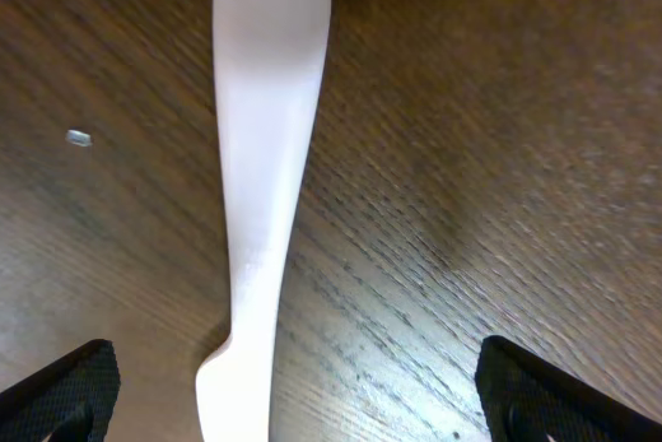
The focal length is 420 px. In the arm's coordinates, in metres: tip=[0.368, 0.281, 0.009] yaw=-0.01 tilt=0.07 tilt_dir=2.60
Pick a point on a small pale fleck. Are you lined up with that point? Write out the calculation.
Small pale fleck: at (79, 138)
Spot straight below the gripper: (301, 310)
Error right in the image: about -0.051 m
Error up in the image: about 0.046 m
Image right, in the arm's axes = (cos(yaw), sin(yaw)) = (cos(-0.01), sin(-0.01)) = (1.000, -0.010)
Image up, in the arm's axes = (-sin(yaw), cos(yaw)) = (0.010, 1.000)
Move = error right * image right + error up * image up = -0.051 * (1.000, -0.010) + 0.046 * (0.010, 1.000) = (-0.051, 0.047) m
Target = tip + move = (0.368, 0.281) + (-0.051, 0.047) = (0.317, 0.328) m
Length of the move = sqrt((-0.051)^2 + 0.047^2) = 0.069 m
Lined up (within 0.02 m)? 0.069 >= 0.02, so no
